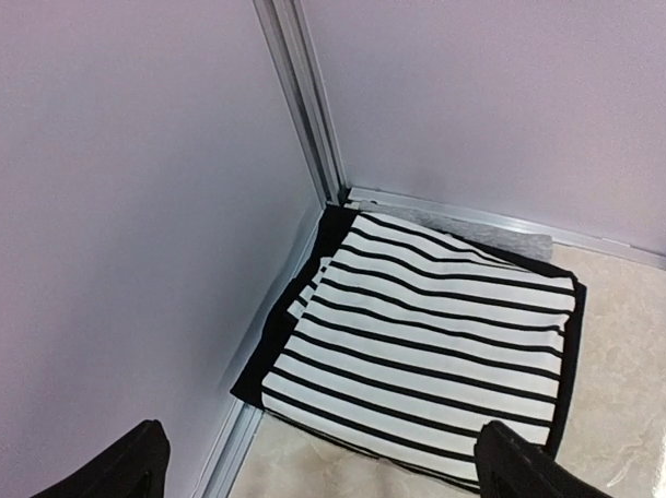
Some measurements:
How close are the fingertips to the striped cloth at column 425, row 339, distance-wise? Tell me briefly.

About 20.6 centimeters.

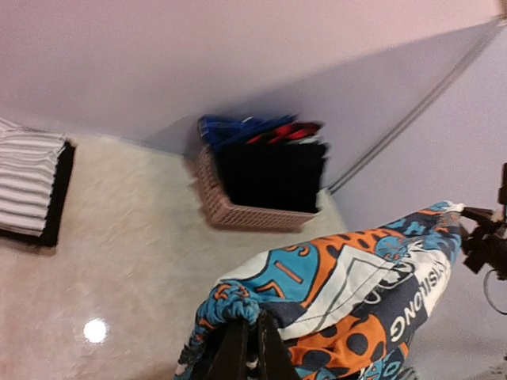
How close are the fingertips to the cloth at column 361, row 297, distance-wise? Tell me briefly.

About 5.6 centimeters.

